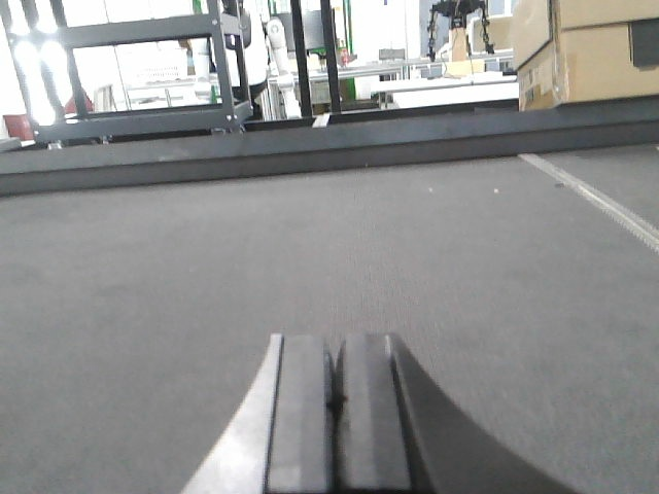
depth at the point at 253,388 ... 97 mm
the point at 40,195 depth ... 960 mm
the point at 292,274 z distance from camera ... 532 mm
measured depth of the point at 518,420 ... 309 mm
